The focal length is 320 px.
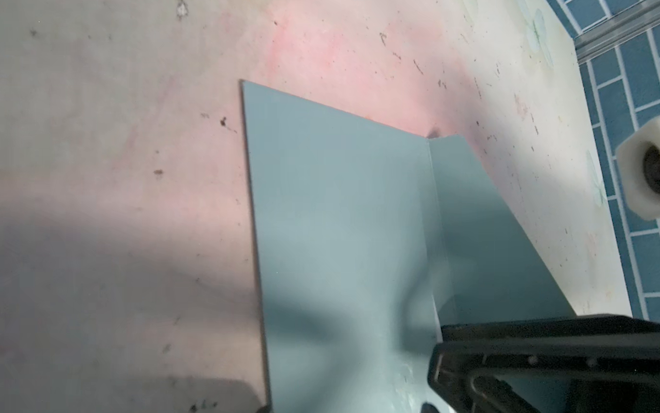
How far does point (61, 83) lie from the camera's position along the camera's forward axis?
87 millimetres

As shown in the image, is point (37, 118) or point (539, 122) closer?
point (37, 118)

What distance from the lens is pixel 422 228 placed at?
0.527 ft

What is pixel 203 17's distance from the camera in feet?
0.383

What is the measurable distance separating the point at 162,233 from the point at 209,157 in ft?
0.088

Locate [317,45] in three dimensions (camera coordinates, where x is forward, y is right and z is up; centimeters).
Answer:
(14.9, -0.5, 6.6)

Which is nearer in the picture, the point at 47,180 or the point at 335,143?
the point at 47,180

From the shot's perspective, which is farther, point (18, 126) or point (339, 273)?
point (339, 273)

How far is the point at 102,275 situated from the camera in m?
0.081

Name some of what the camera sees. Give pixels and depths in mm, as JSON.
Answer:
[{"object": "envelope", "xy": [334, 217], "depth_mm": 129}]

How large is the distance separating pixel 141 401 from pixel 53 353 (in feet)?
0.071

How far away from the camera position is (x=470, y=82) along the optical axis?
9.69 inches

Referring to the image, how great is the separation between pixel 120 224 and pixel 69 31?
1.94 inches

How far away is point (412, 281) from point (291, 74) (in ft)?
0.325

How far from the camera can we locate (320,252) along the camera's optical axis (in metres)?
0.121

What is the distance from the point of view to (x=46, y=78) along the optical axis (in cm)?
8.5

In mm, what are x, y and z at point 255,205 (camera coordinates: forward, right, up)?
(110, -25, 0)

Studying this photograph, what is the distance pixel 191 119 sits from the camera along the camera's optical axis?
105mm
